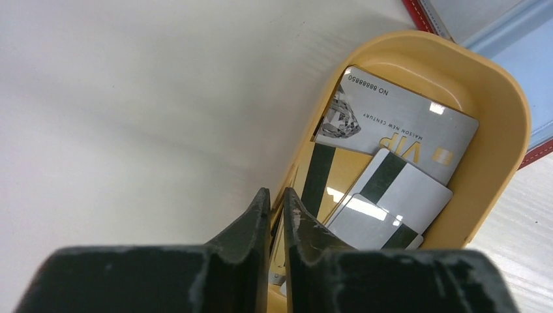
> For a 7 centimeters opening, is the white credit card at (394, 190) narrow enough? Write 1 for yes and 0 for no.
1
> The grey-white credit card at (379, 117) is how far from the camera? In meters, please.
0.156 meters
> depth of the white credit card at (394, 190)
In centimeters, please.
16.1 centimeters
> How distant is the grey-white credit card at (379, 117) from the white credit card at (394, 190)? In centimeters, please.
4.3 centimeters
